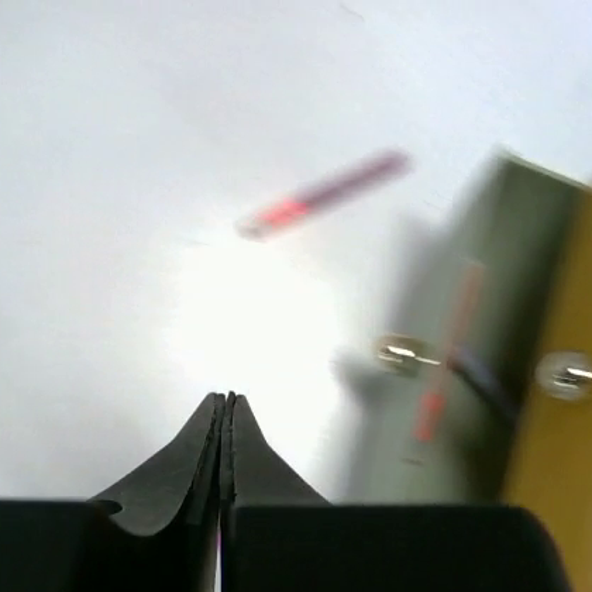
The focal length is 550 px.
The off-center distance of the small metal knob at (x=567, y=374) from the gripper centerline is 128 millimeters right.
